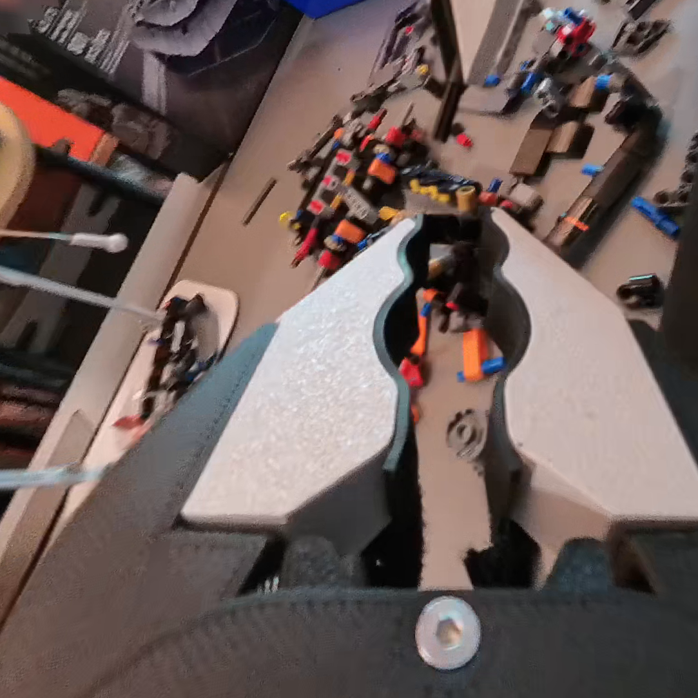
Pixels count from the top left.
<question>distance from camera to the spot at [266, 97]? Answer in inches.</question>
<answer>22.2 in.</answer>
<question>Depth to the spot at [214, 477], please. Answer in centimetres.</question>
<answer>7.6 cm.</answer>
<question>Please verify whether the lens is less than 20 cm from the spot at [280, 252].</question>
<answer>No.</answer>
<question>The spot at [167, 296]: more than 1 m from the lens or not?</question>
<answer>No.</answer>
